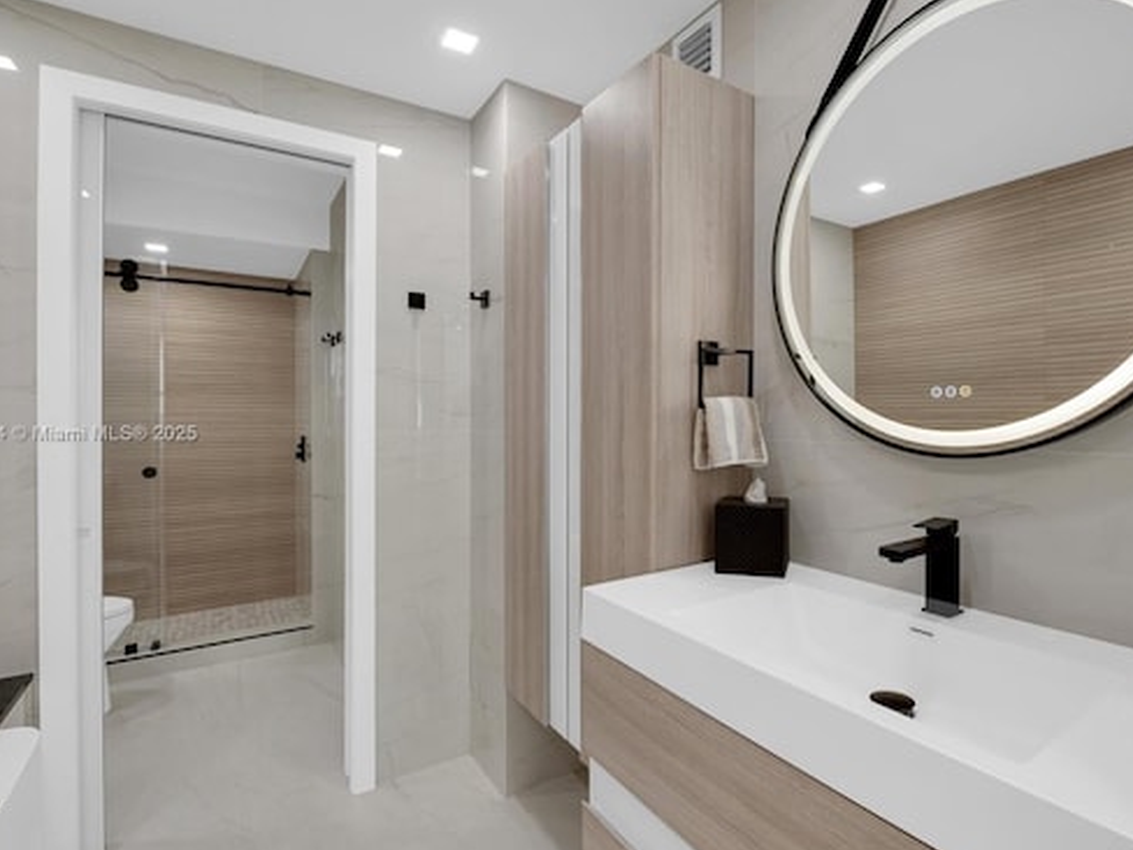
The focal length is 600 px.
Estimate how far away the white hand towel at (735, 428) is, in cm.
141.8
